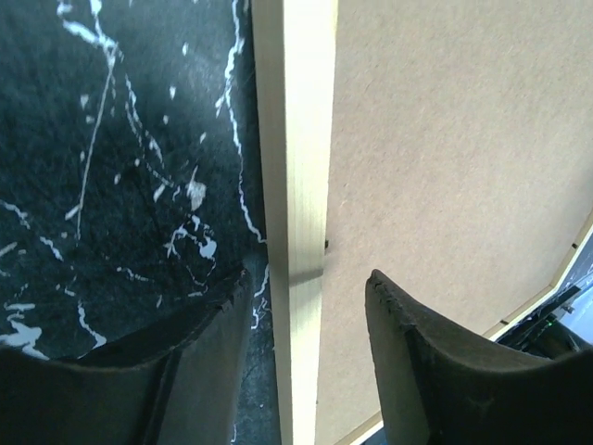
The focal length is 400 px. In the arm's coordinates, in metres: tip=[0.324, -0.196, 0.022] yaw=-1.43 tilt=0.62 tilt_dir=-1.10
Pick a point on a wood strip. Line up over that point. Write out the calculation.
Wood strip: pixel (294, 22)
Spot straight below the gripper: (306, 274)
Error right in the picture ≈ -0.003 m
Error up in the picture ≈ 0.086 m
Picture right, in the arm's axes = (cos(yaw), sin(yaw)) = (cos(-1.43), sin(-1.43)) = (0.140, -0.990)
Picture up, in the arm's axes = (-sin(yaw), cos(yaw)) = (0.990, 0.140)
Move = error right × picture right + error up × picture up = -0.003 × (0.140, -0.990) + 0.086 × (0.990, 0.140) = (0.085, 0.015) m
Target = tip + move = (0.324, -0.196) + (0.085, 0.015) = (0.409, -0.181) m
Length of the move = √(0.085² + 0.015²) = 0.086 m
Already lined up (within 0.02 m)? 0.086 ≥ 0.02, so no
